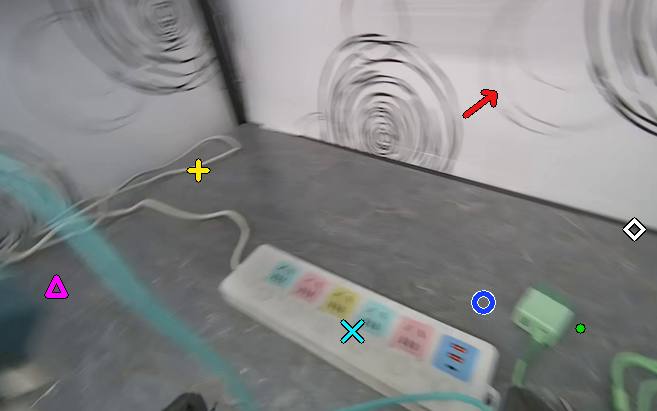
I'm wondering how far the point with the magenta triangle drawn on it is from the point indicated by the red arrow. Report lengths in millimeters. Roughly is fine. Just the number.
698
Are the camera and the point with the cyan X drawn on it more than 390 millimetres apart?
no
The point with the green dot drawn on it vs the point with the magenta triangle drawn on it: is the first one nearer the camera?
yes
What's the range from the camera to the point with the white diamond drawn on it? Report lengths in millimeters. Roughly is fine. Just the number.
380
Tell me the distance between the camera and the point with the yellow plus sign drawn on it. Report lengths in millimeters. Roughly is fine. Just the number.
699
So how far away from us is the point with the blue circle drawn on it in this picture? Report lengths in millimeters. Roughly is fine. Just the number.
342
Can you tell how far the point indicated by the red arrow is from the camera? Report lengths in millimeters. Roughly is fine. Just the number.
479
